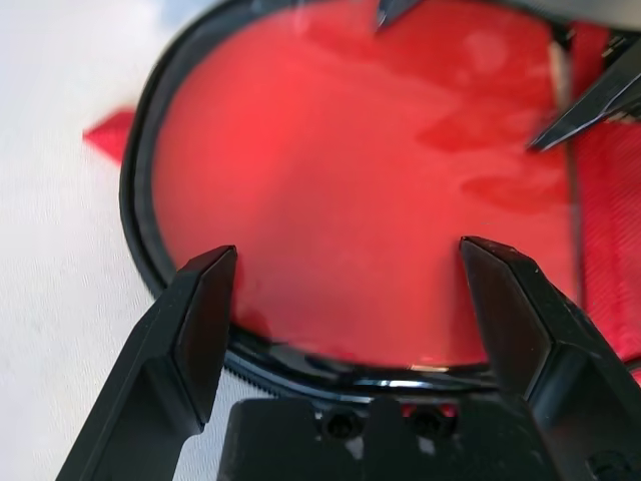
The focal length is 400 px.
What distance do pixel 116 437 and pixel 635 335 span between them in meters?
0.14

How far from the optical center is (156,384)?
0.08 meters

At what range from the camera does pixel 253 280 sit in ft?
0.42

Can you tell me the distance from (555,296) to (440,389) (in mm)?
43

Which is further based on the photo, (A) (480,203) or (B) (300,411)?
(A) (480,203)

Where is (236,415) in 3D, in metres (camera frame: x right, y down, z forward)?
(-0.014, 0.028, 0.064)

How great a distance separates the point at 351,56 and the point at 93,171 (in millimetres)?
112

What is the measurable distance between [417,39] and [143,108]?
0.374 feet

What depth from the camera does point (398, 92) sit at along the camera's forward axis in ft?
0.51

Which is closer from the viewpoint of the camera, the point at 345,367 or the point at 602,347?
the point at 602,347

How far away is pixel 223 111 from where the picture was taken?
0.15m

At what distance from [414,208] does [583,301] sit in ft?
0.20

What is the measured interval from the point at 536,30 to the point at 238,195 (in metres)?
0.15

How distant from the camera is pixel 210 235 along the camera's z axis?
0.13 meters

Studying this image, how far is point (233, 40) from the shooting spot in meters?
0.16

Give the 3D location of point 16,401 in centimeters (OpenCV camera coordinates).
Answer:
(-9.8, 5.1, 12.6)

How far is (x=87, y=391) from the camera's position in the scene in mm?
126

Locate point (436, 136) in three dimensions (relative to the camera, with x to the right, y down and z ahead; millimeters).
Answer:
(43, -39, 146)

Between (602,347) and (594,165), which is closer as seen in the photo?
(602,347)

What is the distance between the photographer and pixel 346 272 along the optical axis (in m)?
0.13

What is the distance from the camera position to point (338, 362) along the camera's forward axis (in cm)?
11.8
